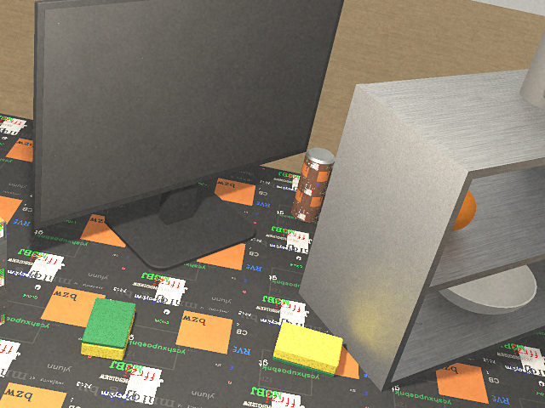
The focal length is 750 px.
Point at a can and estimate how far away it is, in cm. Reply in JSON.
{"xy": [312, 184], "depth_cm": 131.2}
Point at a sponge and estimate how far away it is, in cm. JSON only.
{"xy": [308, 349], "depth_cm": 105.6}
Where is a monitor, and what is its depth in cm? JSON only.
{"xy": [169, 111], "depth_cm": 110.8}
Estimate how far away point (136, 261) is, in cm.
118.3
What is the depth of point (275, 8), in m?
1.138
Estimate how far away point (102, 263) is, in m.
1.162
